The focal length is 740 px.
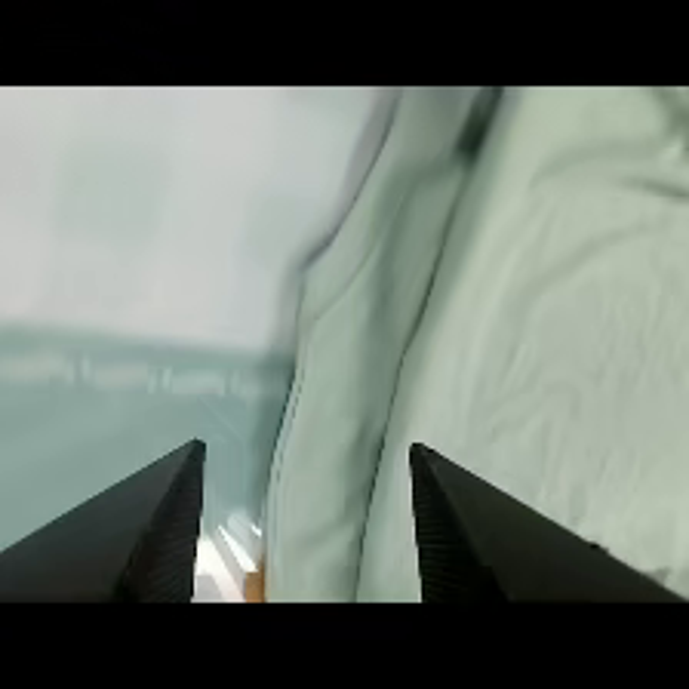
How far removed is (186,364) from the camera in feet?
1.032

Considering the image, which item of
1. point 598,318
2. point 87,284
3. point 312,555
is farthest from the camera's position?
point 598,318

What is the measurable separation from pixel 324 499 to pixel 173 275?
0.517ft

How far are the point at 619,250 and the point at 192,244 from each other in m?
0.301

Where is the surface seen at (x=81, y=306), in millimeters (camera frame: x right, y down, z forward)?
(-91, -19, 280)

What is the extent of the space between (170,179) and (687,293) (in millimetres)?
416

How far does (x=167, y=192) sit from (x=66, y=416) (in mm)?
97

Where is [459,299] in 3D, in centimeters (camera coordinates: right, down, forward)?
(7.5, -3.1, 40.1)

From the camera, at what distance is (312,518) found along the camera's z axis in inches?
15.49

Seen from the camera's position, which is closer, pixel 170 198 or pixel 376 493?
pixel 170 198

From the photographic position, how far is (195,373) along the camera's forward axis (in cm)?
31.8

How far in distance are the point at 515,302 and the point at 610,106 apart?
12.3 cm

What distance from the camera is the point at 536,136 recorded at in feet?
1.290

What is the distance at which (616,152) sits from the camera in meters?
0.436

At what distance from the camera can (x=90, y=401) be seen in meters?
0.295

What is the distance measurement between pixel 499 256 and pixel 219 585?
0.229 m

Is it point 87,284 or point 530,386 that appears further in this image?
point 530,386

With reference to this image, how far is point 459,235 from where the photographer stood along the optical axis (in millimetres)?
384

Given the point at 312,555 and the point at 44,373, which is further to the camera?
the point at 312,555

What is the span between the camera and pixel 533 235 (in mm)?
419

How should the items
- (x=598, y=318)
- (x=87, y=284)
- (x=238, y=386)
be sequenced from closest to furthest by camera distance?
(x=87, y=284)
(x=238, y=386)
(x=598, y=318)

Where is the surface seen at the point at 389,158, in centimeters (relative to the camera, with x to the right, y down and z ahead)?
(3.1, -9.1, 34.1)

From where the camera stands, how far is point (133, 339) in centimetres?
29.7
